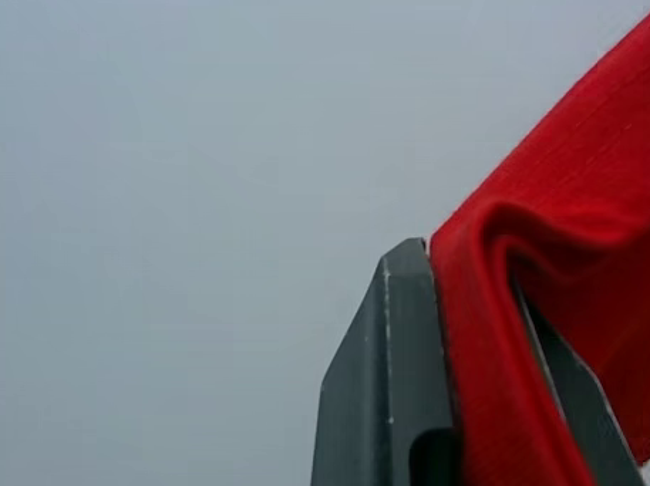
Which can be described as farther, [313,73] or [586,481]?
[313,73]

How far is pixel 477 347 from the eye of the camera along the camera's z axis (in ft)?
0.222

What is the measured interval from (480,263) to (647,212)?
0.029m

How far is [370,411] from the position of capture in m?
0.064

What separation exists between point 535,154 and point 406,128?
475 mm

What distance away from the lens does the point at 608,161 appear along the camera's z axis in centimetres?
8.1

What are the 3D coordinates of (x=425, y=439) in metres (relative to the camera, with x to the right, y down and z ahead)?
(0.011, 0.022, 0.062)

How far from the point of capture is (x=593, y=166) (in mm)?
82

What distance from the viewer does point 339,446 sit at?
65mm

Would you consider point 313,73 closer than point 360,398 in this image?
No

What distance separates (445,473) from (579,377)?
2.0cm

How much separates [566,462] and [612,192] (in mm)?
41

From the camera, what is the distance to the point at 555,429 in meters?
0.061

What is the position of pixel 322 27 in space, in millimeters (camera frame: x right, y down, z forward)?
(-3, -215, 549)

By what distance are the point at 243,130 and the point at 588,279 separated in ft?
1.643

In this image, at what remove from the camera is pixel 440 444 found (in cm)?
6.3

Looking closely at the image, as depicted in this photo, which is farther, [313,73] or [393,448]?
[313,73]

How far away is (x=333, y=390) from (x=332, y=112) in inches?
19.68

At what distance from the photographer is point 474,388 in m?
0.066

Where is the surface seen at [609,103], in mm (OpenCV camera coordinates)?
(45, -22, 83)

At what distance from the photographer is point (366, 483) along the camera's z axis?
0.059 metres
